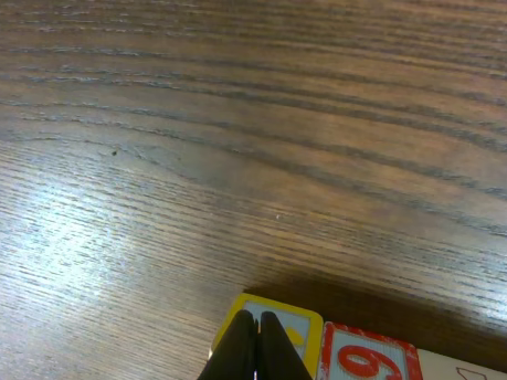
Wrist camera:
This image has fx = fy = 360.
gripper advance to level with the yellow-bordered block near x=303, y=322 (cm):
1.6
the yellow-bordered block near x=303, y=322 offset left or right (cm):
1.6 to the right
